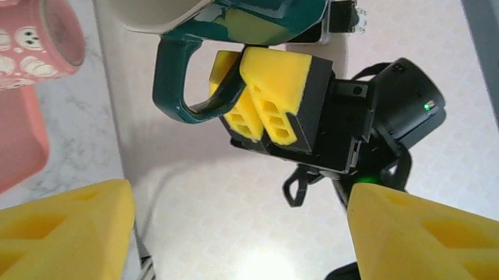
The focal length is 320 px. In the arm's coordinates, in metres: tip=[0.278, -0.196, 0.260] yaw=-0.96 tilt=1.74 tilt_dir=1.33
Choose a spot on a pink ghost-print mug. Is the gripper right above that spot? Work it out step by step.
Pink ghost-print mug: at (31, 43)
Spot straight below the gripper: left of the image
Gap right in the image ≈ -0.151 m (as if seen from straight overhead; perspective puts the point's pixel right of the landing spot)
Gap up in the image ≈ 0.149 m
Image right, in the arm's axes = (cos(yaw), sin(yaw)) = (cos(-0.96), sin(-0.96)) = (0.574, -0.819)
Image up, in the arm's axes = (-sin(yaw), cos(yaw)) = (0.819, 0.574)
Move = gap right * image right + gap up * image up = -0.151 * (0.574, -0.819) + 0.149 * (0.819, 0.574) = (0.035, 0.209) m
New position = tip + move = (0.278, -0.196) + (0.035, 0.209) = (0.313, 0.013) m
Distance to move = sqrt(0.035^2 + 0.209^2) = 0.212 m
Lined up (within 0.02 m)? 0.212 >= 0.02, so no
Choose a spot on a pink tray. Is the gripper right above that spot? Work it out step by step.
Pink tray: at (13, 142)
Spot straight below the gripper: left of the image
Gap right in the image ≈ -0.103 m (as if seen from straight overhead; perspective puts the point's pixel right of the landing spot)
Gap up in the image ≈ 0.270 m
Image right, in the arm's axes = (cos(yaw), sin(yaw)) = (cos(-0.96), sin(-0.96)) = (0.574, -0.819)
Image up, in the arm's axes = (-sin(yaw), cos(yaw)) = (0.819, 0.574)
Move = gap right * image right + gap up * image up = -0.103 * (0.574, -0.819) + 0.270 * (0.819, 0.574) = (0.162, 0.239) m
New position = tip + move = (0.278, -0.196) + (0.162, 0.239) = (0.440, 0.043) m
Distance to move = sqrt(0.162^2 + 0.239^2) = 0.289 m
Lined up (within 0.02 m)? 0.289 >= 0.02, so no
